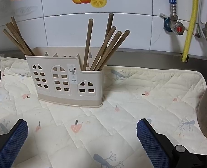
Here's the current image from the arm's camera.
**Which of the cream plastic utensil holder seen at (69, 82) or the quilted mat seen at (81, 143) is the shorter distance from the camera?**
quilted mat

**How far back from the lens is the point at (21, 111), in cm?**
33.2

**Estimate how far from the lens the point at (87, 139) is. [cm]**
27.8

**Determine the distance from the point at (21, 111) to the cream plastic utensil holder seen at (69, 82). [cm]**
16.5

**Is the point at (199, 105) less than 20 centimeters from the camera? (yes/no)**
no

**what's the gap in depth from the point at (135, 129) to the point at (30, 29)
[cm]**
9.5

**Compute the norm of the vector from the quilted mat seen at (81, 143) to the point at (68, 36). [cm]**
31.2

